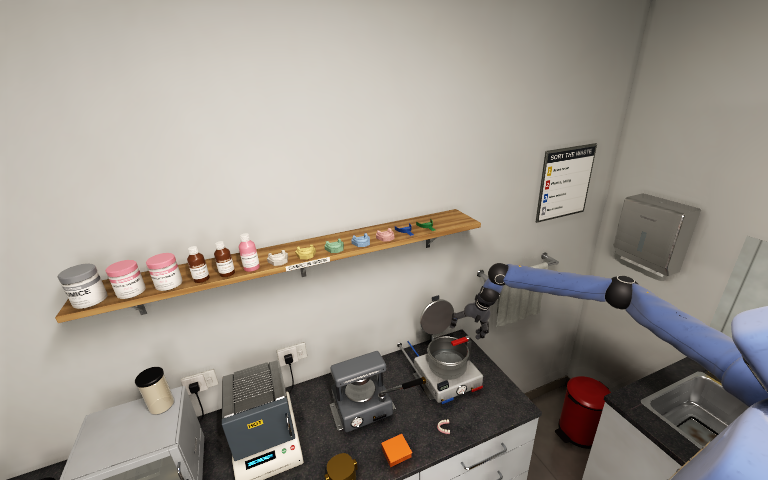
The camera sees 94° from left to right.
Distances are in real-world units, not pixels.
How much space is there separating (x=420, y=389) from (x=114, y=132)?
1.54 meters

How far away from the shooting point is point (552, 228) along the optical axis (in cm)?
202.6

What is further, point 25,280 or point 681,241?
point 681,241

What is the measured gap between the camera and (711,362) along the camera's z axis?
3.203ft

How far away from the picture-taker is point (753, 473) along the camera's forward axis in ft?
1.92

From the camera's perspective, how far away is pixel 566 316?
2403 millimetres

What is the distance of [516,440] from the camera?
5.124ft

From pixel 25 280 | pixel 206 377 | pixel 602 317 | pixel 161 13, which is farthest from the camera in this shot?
pixel 602 317

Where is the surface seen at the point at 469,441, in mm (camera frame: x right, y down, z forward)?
(340, 802, 1434)

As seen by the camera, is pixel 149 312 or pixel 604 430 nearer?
pixel 149 312

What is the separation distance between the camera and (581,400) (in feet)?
7.08

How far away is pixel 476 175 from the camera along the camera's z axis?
1690 millimetres

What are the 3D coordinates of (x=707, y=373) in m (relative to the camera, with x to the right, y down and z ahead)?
(1.510, 0.623, 1.682)

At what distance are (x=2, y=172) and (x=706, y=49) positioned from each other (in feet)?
8.54

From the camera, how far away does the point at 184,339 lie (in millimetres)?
1447

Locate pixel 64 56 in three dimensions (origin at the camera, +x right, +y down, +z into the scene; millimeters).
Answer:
(-889, -511, 1003)

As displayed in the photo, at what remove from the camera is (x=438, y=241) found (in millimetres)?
1752

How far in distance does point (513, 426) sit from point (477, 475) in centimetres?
28.0

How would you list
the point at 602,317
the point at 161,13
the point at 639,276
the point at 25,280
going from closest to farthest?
1. the point at 161,13
2. the point at 25,280
3. the point at 639,276
4. the point at 602,317

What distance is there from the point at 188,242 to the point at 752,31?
229.1 cm

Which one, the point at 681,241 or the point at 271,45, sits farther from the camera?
the point at 681,241

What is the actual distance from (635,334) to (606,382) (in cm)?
46.5

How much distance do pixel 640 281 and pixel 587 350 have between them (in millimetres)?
690
